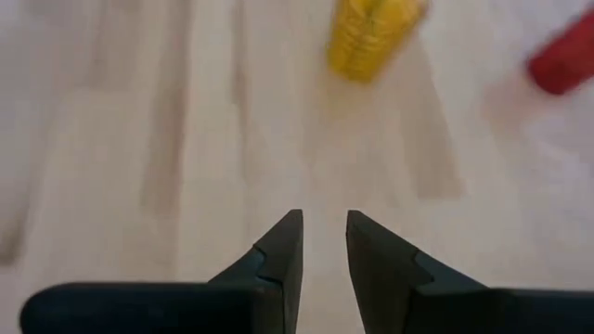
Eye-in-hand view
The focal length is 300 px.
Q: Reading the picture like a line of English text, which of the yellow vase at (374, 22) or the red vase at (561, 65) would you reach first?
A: the yellow vase
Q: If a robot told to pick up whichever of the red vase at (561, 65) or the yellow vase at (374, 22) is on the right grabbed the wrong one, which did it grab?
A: the yellow vase
